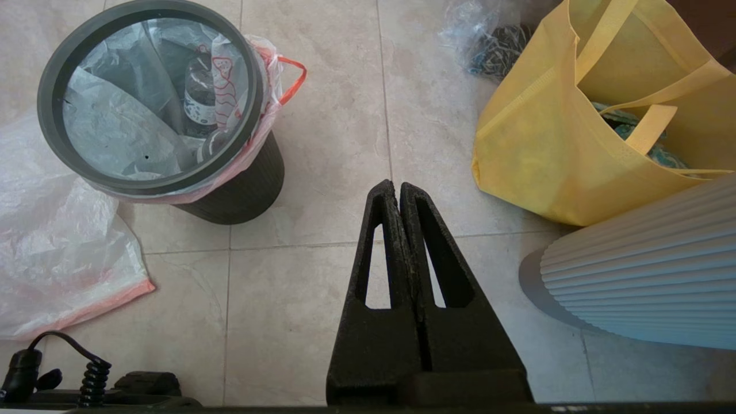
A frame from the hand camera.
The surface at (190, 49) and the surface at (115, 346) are 0.51 m apart.
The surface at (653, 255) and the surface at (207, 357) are 0.64 m apart.
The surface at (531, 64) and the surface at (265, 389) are 0.65 m apart.
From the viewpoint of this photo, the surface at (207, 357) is 0.62 m away.
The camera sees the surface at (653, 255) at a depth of 0.34 m.
